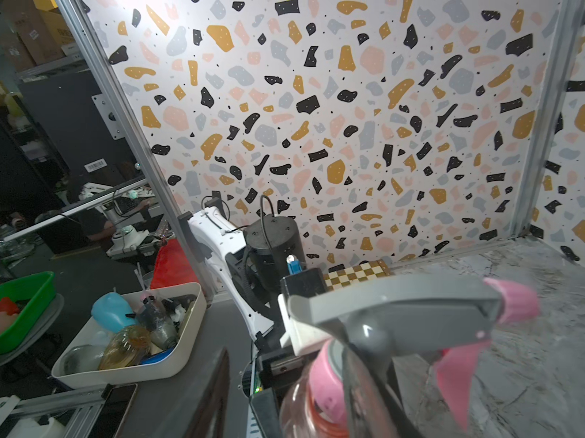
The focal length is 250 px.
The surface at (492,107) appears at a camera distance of 64.4 centimeters.
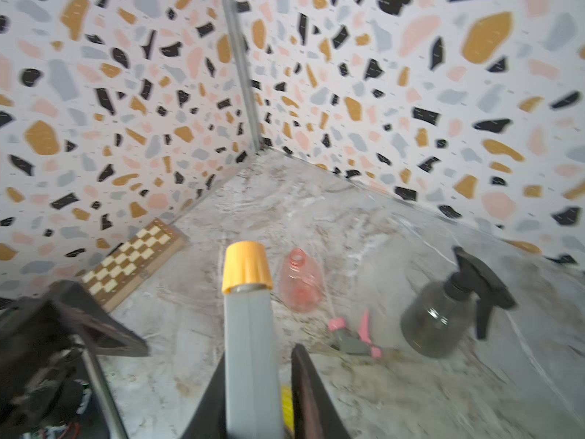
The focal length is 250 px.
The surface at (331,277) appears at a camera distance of 53.5 centimeters.
